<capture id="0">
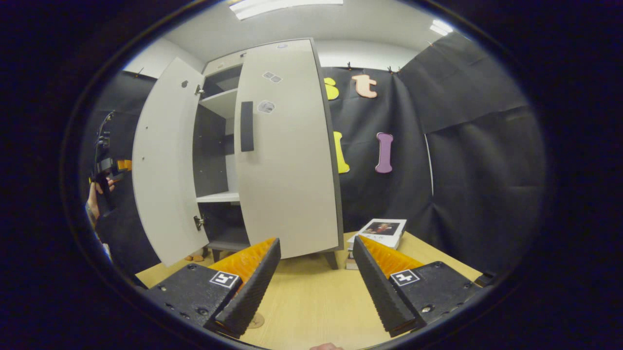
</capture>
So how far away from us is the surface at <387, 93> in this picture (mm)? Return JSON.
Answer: {"estimate_mm": 918}
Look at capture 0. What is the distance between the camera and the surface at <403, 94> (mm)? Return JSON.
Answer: {"estimate_mm": 881}
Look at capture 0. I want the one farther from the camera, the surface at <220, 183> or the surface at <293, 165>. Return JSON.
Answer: {"estimate": "surface at <220, 183>"}
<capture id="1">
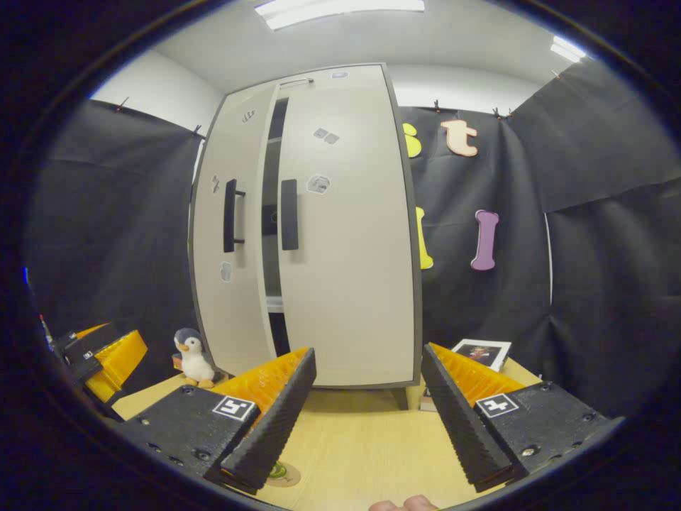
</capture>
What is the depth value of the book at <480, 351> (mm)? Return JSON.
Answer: {"estimate_mm": 495}
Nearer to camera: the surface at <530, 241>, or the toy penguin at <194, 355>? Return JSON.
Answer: {"estimate": "toy penguin at <194, 355>"}
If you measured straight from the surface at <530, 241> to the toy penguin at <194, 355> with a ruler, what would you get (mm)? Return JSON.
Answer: {"estimate_mm": 1411}
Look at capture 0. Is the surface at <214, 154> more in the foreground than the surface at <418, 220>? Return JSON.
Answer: {"estimate": true}
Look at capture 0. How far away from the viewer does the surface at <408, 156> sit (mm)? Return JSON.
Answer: {"estimate_mm": 916}
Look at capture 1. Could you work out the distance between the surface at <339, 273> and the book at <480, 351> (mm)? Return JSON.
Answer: {"estimate_mm": 479}
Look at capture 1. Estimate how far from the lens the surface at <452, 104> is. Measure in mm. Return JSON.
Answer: {"estimate_mm": 939}
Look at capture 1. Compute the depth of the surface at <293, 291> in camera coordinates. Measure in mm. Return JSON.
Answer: {"estimate_mm": 429}
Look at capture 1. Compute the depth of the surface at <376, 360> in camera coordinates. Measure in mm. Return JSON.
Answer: {"estimate_mm": 418}
